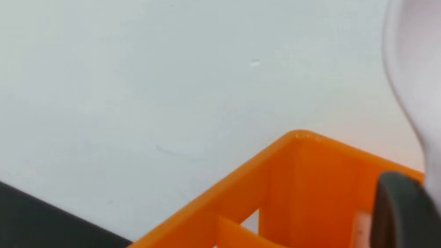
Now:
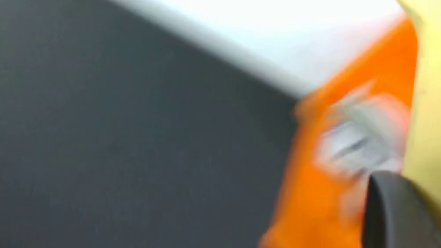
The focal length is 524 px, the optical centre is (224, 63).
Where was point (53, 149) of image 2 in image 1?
out of view
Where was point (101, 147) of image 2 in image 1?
out of view
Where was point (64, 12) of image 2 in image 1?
out of view
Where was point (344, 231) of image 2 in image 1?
out of view
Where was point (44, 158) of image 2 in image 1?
out of view
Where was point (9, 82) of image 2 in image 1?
out of view
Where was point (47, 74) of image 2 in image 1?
out of view
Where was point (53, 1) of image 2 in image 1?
out of view
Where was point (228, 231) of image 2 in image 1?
out of view
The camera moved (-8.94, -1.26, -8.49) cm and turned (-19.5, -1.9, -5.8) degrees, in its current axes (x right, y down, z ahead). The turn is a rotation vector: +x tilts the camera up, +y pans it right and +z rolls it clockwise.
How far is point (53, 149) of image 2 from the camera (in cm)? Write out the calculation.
Match in image 1: out of view, so can't triangulate
Estimated depth ≈ 37.3 cm
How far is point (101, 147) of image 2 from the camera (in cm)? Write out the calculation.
Match in image 1: out of view, so can't triangulate
Estimated depth ≈ 37.5 cm
